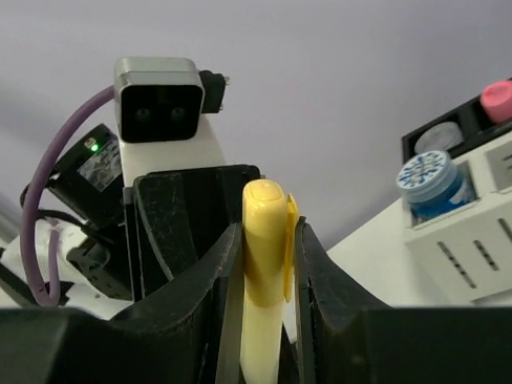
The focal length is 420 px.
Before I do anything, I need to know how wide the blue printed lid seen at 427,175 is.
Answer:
0.058 m.
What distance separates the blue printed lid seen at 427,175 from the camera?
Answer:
0.427 m.
